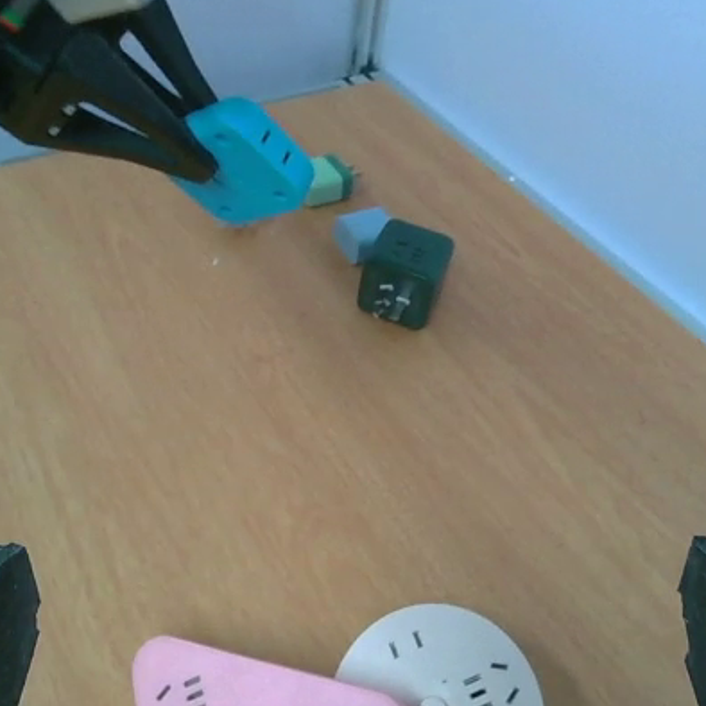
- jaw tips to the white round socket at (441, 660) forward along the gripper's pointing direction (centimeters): 16
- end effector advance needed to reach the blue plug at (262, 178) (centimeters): 22
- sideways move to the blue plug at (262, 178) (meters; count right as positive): -0.04
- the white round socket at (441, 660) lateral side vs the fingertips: right
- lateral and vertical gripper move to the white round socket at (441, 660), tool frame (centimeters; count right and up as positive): 4, -21
